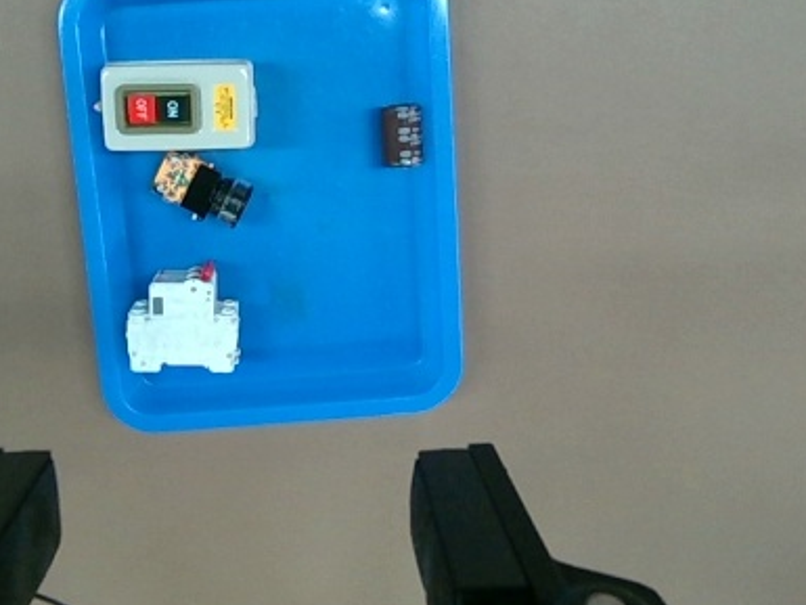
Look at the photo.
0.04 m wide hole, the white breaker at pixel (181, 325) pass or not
No.
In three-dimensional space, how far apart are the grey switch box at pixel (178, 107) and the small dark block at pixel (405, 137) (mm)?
It comes to 156 mm.
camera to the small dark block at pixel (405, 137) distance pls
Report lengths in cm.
56.0 cm or so.
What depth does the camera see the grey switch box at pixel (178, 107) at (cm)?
Its depth is about 52.4 cm.
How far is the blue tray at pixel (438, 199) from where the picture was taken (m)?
I'd say 0.568 m.
